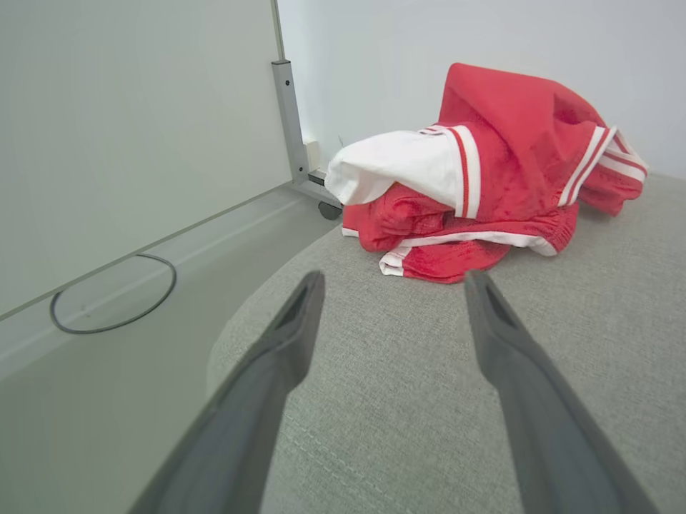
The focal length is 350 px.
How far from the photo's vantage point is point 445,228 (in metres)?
0.27

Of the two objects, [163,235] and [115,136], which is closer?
[115,136]

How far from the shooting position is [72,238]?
663mm

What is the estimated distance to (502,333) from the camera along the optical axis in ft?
0.25

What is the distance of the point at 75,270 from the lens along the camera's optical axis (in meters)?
0.68

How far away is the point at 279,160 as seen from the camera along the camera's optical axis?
3.122ft

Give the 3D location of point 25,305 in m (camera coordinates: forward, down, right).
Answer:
(0.641, 0.086, -0.551)

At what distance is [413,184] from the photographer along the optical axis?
23.5 cm

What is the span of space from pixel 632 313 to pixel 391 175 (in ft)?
0.61

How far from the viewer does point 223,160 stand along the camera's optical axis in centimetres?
83.3

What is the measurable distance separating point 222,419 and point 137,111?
2.490 feet

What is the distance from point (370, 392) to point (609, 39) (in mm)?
648

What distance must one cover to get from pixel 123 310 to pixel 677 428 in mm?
886

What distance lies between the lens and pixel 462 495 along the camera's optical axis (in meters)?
0.15

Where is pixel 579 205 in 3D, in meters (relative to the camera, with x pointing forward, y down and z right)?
(0.305, -0.050, 0.227)

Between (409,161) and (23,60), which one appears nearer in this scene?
(409,161)

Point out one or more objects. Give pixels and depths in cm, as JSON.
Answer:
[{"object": "garment", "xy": [496, 178], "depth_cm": 23.0}, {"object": "white panel", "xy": [95, 108], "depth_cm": 62.4}]

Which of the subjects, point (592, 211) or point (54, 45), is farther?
point (54, 45)
